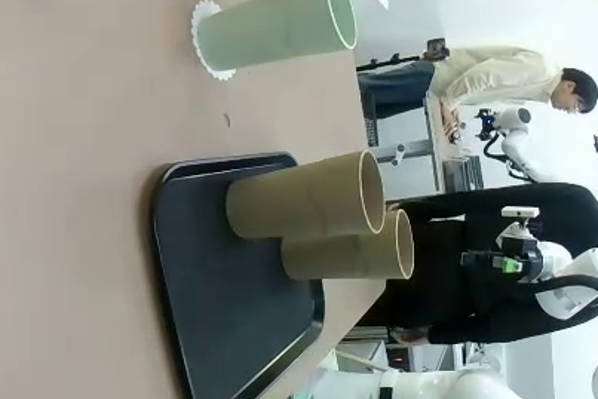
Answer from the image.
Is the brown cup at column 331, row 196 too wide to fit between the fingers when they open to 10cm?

No

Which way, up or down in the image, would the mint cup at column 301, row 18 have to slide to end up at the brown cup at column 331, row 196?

Down

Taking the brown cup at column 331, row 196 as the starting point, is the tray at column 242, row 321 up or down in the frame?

Down

